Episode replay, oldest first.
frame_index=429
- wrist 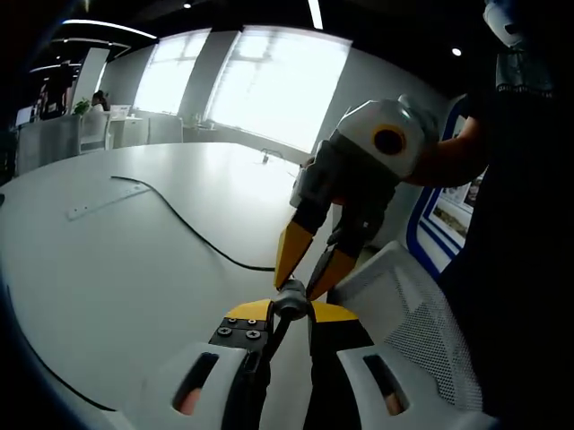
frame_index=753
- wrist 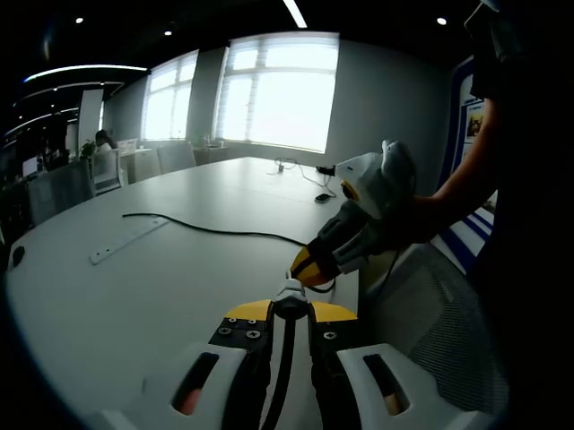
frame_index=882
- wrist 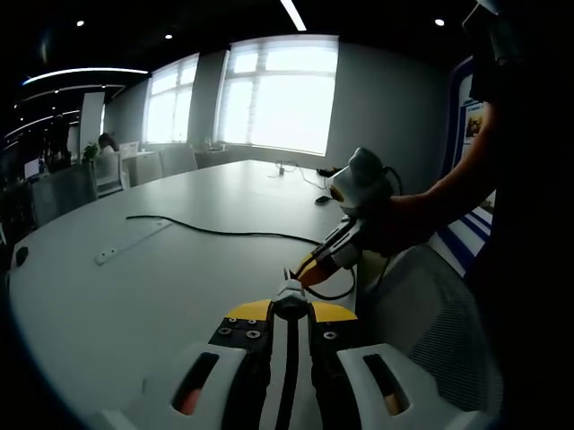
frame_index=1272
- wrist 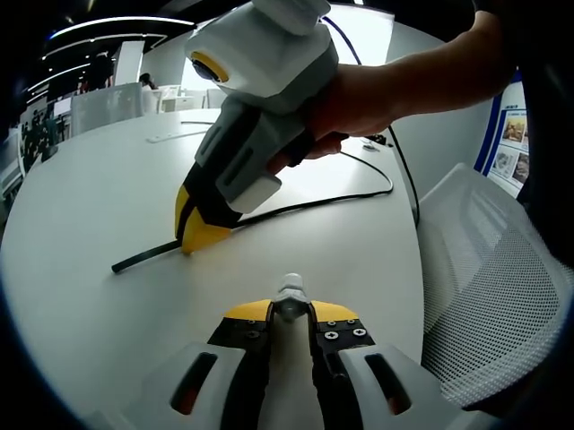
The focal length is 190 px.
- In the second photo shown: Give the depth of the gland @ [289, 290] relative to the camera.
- Its depth is about 4.7in.
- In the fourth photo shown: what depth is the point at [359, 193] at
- It's 13.3in away.
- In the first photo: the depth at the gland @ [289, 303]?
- Roughly 4.4in.
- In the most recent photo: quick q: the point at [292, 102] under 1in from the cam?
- no
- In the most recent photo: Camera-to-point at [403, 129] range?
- 69.9in, roughly.
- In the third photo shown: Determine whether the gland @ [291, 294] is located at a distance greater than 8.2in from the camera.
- no
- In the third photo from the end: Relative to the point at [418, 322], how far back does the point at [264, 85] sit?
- That's about 79.6in.
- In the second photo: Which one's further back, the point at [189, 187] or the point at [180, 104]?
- Looks like the point at [180, 104].
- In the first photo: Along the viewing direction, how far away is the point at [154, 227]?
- 13.5in or so.
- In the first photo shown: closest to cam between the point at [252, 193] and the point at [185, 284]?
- It's the point at [185, 284].
